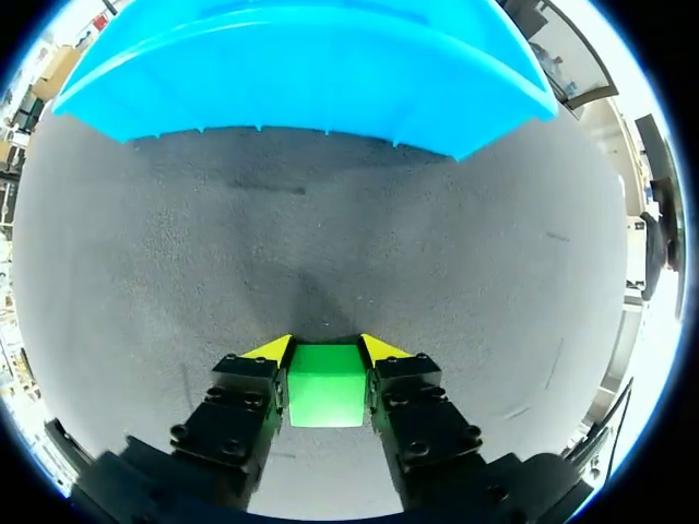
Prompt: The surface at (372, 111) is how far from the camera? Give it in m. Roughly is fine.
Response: Estimated at 0.08 m.

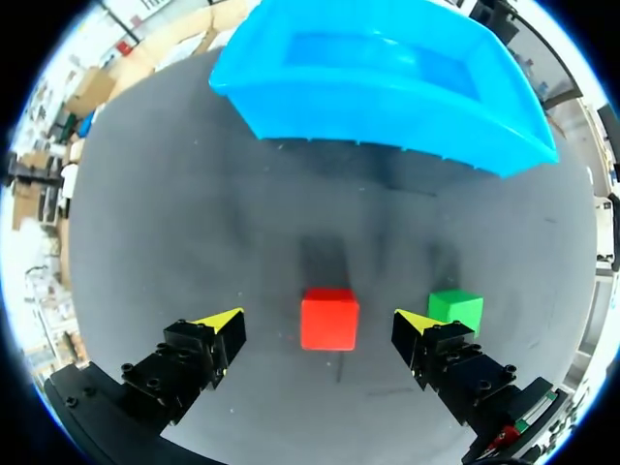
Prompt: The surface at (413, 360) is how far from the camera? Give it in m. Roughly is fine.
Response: Estimated at 0.07 m.

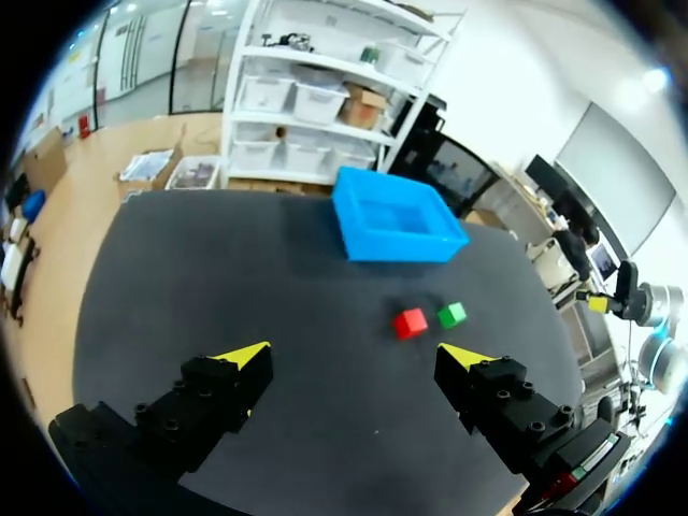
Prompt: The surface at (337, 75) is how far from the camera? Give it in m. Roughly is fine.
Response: Estimated at 1.06 m.

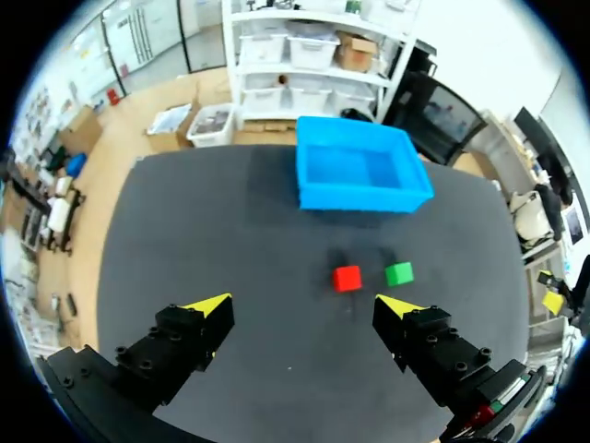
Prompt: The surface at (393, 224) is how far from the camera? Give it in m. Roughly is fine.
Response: Estimated at 0.32 m.

